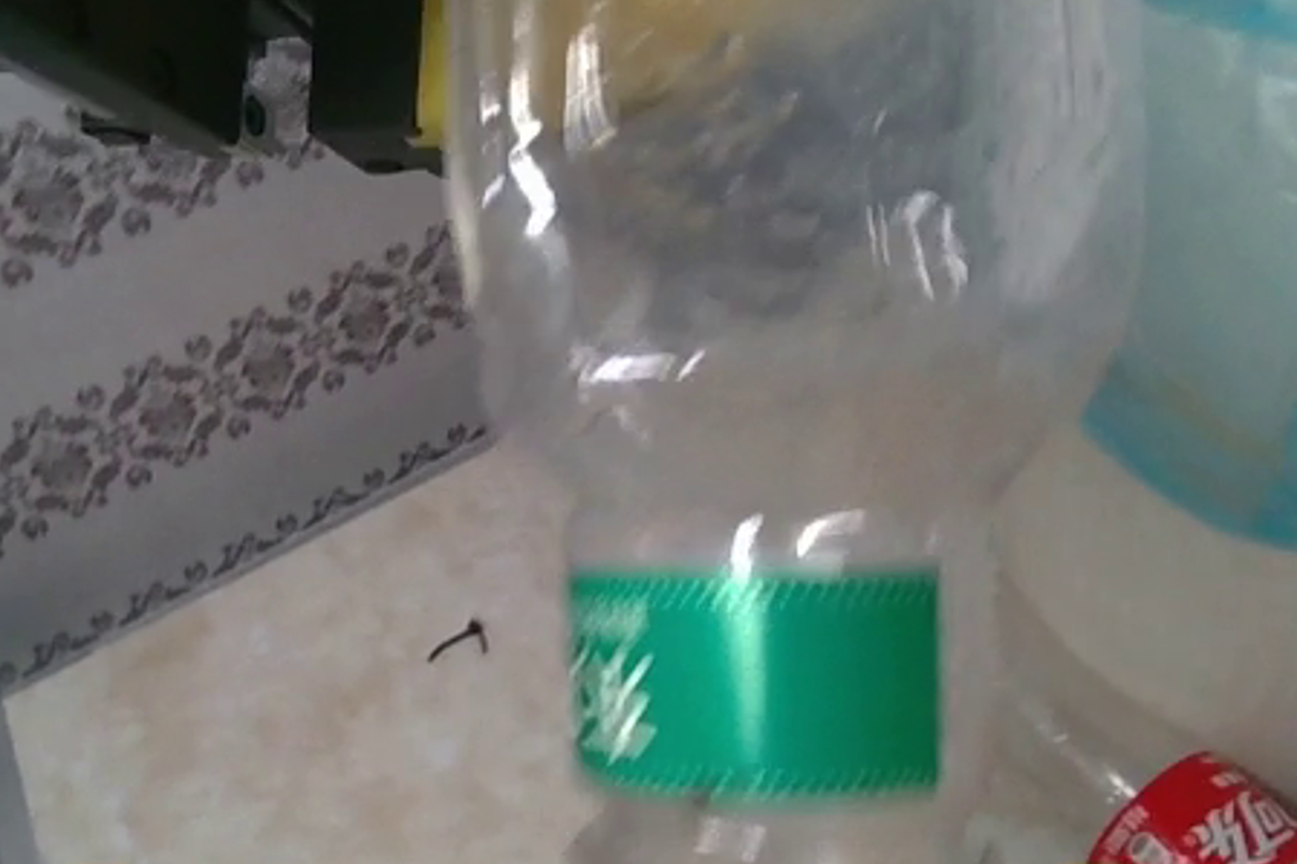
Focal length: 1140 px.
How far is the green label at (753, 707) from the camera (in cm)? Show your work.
Physical size ~ 1.8 cm
Opposite edges: (753, 579), (753, 798)
Size in the image = 798 - 579 = 219 px
Distance = focal length * physical size / size in the image = 1140 * 1.8 / 219 = 9.4 cm
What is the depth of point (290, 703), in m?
0.544
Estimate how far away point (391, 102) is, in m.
0.142
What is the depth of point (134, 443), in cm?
61.2
